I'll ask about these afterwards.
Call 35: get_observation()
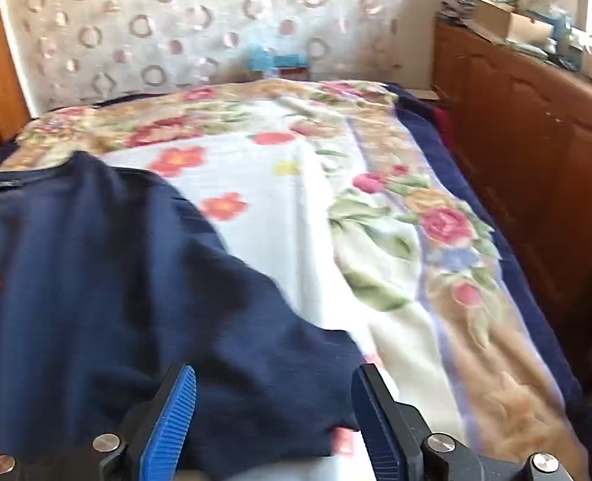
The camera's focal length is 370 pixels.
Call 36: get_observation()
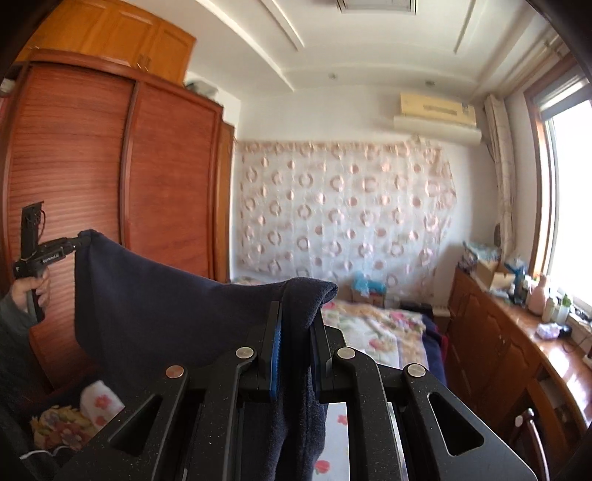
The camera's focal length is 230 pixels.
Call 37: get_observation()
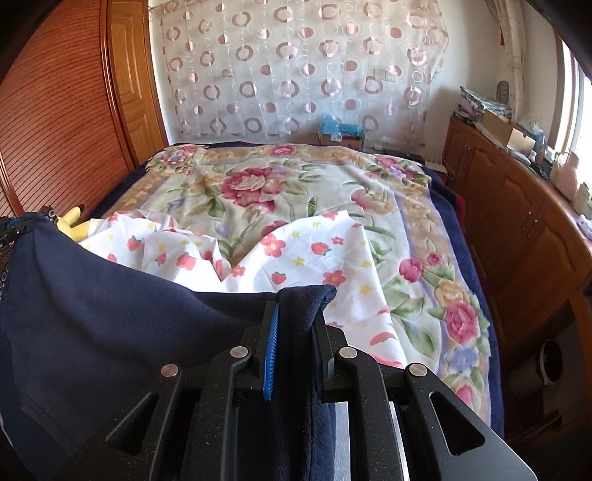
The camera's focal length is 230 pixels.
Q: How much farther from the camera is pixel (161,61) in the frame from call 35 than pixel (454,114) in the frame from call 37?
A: 62.0 centimetres.
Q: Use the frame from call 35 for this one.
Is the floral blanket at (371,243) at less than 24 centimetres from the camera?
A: No.
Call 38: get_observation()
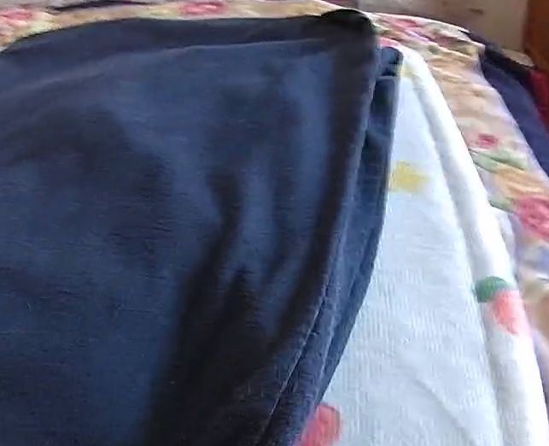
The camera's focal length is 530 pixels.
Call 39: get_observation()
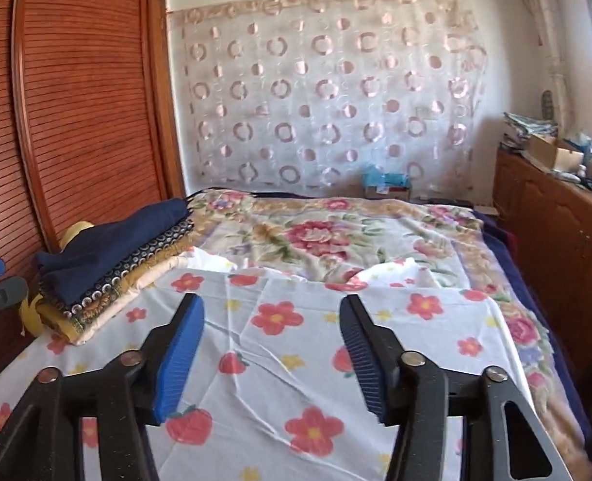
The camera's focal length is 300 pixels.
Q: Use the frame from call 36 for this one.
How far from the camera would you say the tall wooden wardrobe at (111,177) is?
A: 80.5 centimetres.
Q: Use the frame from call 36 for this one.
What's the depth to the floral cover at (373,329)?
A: 120.7 centimetres.
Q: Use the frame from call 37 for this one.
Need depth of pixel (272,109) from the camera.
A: 149.4 centimetres.
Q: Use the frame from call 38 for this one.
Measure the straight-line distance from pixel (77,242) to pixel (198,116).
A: 7.4 centimetres.
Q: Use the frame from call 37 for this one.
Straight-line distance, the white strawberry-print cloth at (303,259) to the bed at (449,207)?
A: 69.5 centimetres.
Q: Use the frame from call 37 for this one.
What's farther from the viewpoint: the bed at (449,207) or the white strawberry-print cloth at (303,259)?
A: The bed.
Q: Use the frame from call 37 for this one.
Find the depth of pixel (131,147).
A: 90.1 centimetres.
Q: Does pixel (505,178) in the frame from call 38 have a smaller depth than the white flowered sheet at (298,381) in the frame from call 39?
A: No.
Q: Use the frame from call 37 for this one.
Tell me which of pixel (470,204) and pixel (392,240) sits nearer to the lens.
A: Pixel (392,240).
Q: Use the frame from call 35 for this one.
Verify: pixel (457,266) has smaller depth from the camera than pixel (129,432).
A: No.
